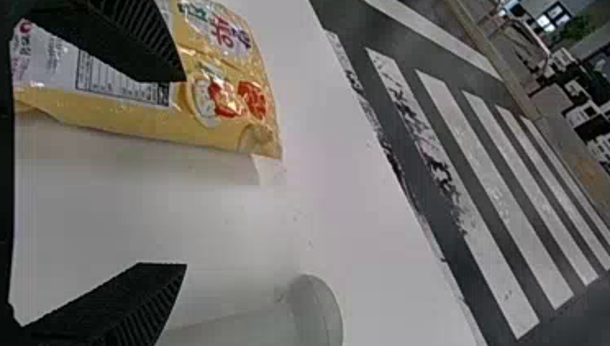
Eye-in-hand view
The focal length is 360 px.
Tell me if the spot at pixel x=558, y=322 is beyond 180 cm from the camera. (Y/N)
Y
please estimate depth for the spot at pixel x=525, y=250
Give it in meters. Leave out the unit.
2.654
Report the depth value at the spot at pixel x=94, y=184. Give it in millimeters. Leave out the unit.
272
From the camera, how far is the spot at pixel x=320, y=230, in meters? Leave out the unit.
0.387
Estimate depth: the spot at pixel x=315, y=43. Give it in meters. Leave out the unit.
0.624
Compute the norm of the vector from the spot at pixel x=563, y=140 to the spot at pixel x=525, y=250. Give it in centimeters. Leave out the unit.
425.9
